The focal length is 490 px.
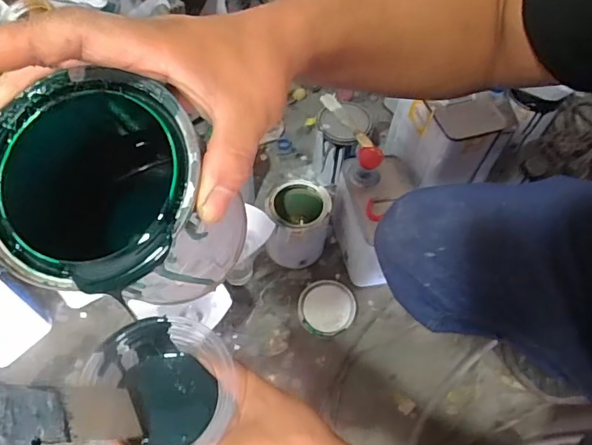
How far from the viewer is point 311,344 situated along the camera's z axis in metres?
0.804

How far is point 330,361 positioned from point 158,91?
0.640 m

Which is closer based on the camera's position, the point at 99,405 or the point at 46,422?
the point at 46,422

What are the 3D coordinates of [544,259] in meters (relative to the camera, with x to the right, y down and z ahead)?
(0.270, 0.040, 0.529)

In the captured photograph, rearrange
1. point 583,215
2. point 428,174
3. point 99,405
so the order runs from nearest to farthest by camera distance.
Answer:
point 99,405, point 583,215, point 428,174

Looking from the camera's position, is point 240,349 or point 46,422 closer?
point 46,422

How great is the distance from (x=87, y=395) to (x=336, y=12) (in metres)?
0.266

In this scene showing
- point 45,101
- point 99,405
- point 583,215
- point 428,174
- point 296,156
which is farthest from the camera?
point 296,156

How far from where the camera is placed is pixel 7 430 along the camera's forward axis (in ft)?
0.761

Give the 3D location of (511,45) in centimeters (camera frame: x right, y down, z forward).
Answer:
(15.6, -12.8, 35.3)

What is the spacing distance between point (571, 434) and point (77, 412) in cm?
73.7

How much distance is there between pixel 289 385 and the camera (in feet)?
2.606

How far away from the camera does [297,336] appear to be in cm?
80.7

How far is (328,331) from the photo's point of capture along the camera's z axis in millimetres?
819

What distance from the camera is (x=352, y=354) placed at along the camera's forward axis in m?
0.802

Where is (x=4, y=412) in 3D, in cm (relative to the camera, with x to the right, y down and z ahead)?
(-14.1, 9.2, 23.6)

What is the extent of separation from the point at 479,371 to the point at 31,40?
79.5 centimetres

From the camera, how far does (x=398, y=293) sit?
2.084 ft

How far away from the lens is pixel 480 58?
0.356m

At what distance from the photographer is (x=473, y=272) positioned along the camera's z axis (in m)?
0.556

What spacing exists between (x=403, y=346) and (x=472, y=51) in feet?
1.894

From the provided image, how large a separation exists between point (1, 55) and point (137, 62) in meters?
0.052

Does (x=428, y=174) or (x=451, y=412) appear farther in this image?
(x=428, y=174)
